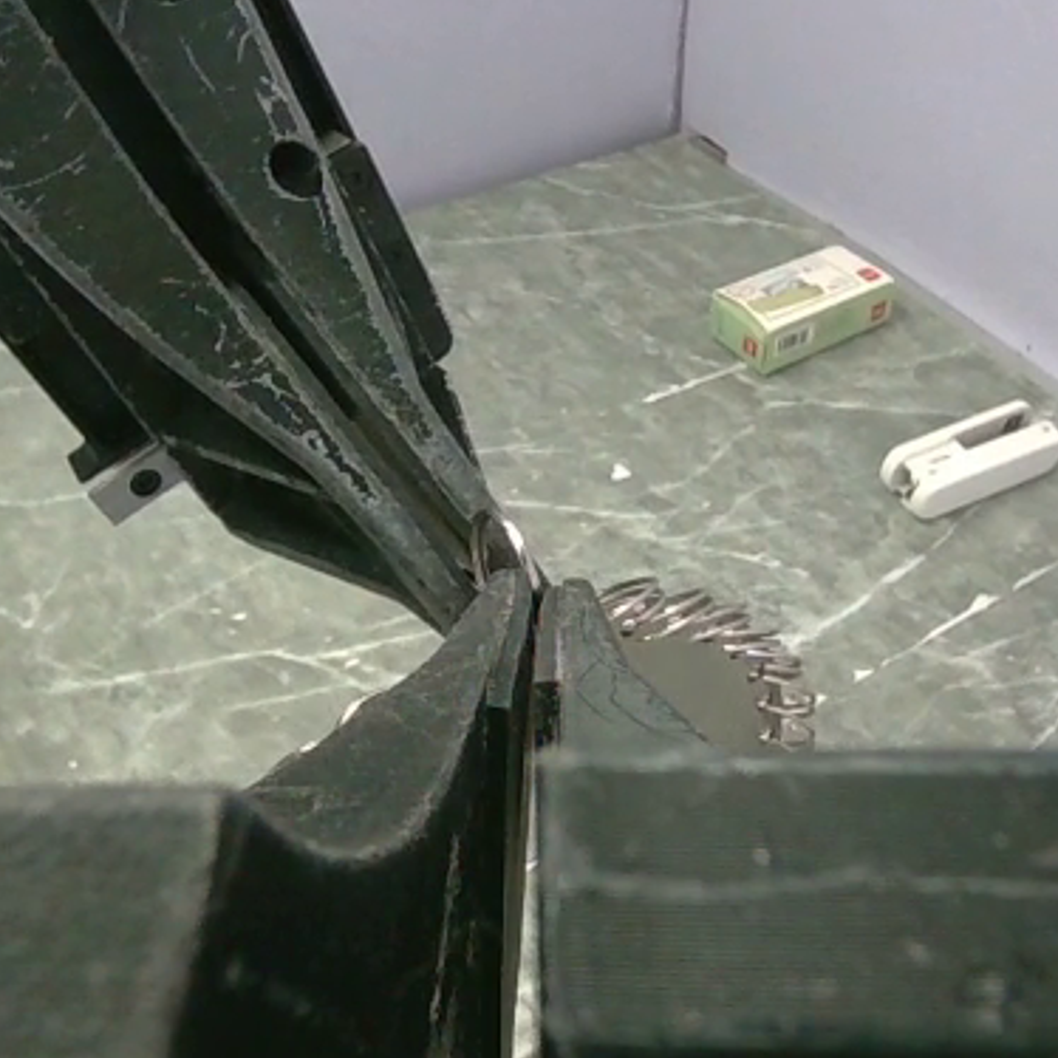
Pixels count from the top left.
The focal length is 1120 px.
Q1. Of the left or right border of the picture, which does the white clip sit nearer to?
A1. right

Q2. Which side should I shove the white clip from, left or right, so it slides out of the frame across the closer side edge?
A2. left

